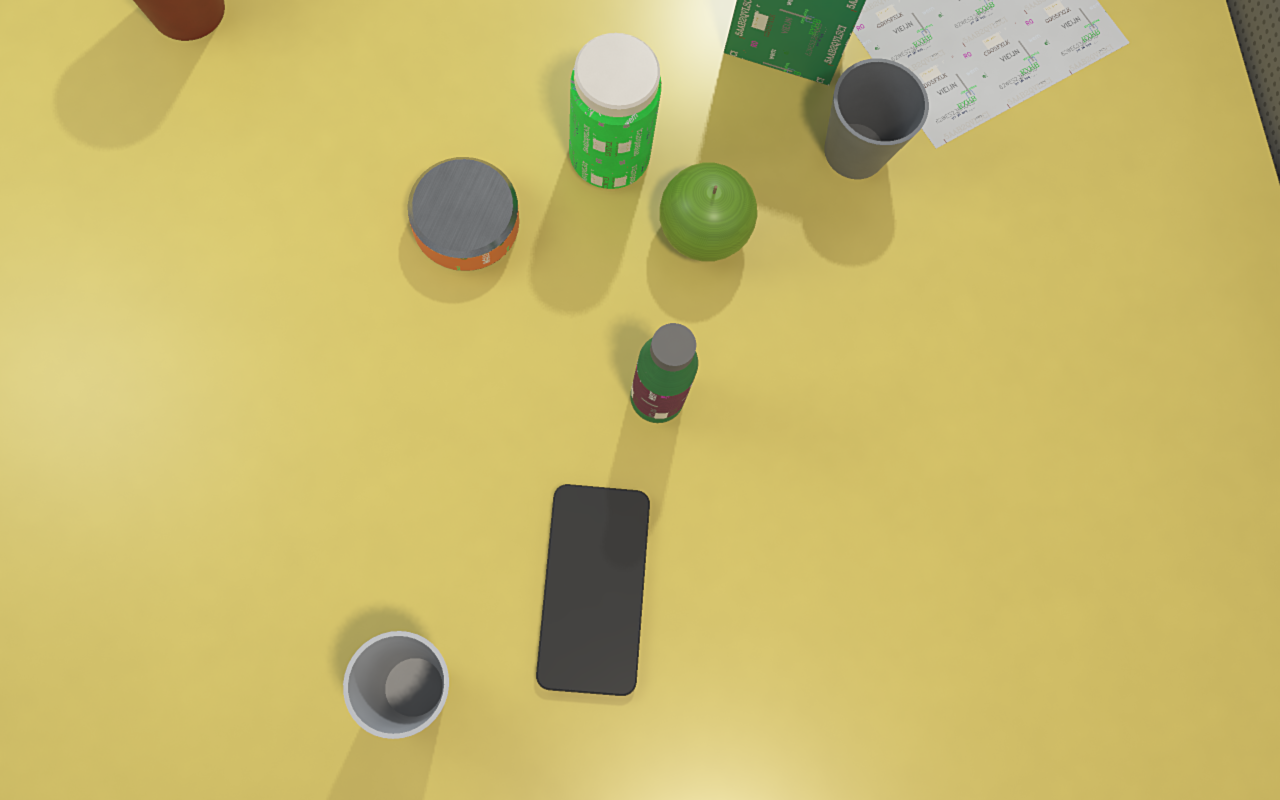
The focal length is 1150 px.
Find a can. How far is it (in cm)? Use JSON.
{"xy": [464, 213], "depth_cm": 88.7}
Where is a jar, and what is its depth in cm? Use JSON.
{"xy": [613, 110], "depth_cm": 81.6}
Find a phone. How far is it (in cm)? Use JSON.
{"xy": [593, 590], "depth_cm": 84.6}
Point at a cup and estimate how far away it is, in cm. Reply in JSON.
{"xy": [396, 684], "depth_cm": 82.3}
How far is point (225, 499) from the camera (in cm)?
85.3
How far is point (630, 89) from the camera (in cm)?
81.7
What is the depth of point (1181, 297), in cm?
94.9
